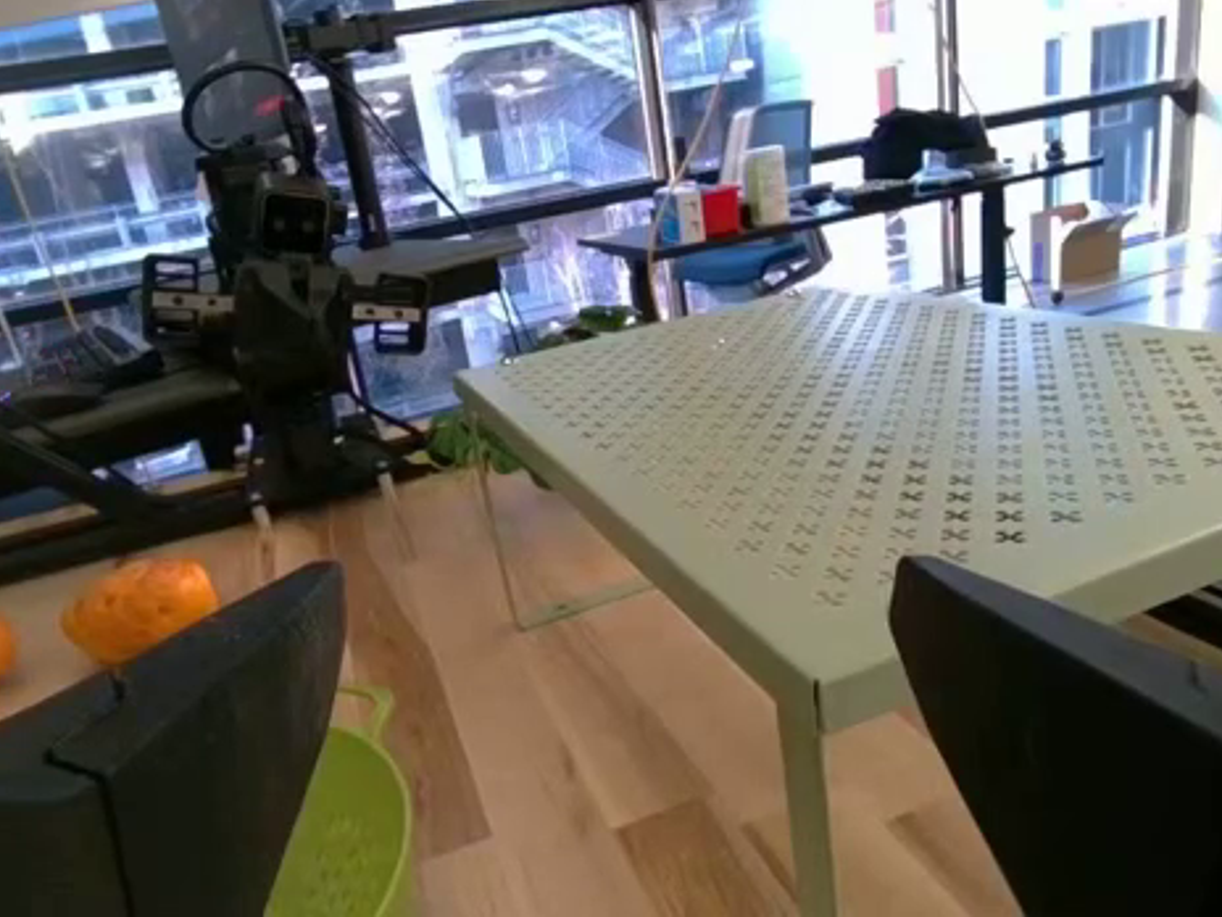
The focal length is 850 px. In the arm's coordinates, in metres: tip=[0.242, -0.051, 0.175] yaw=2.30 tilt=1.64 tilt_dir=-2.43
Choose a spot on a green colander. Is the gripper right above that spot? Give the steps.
Green colander: at (346, 873)
Spot straight below the gripper: (682, 840)
Offset right in the picture: about -0.115 m
Offset up in the picture: about 0.140 m (as if seen from straight overhead; perspective puts the point's pixel below the landing spot)
Picture right, in the arm's axes = (cos(yaw), sin(yaw)) = (cos(2.30), sin(2.30)) = (-0.666, 0.746)
Picture up, in the arm's axes = (-sin(yaw), cos(yaw)) = (-0.746, -0.666)
Move = offset right * picture right + offset up * picture up = -0.115 * (-0.666, 0.746) + 0.140 * (-0.746, -0.666) = (-0.028, -0.179) m
New position = tip + move = (0.242, -0.051) + (-0.028, -0.179) = (0.214, -0.230) m
Distance to move = sqrt((-0.028)^2 + (-0.179)^2) = 0.181 m
Lined up (within 0.02 m)? 0.181 >= 0.02, so no
